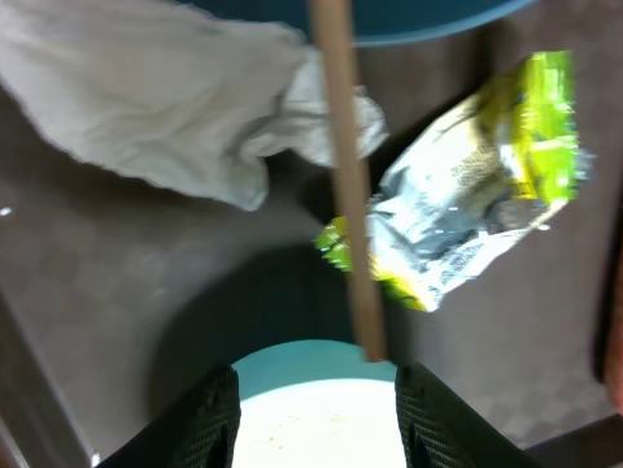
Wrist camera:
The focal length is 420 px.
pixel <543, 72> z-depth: 11.1 centimeters.
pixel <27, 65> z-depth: 9.9 centimeters.
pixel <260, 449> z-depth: 15.9 centimeters.
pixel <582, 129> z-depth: 15.9 centimeters.
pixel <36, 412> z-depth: 15.0 centimeters.
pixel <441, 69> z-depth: 14.5 centimeters.
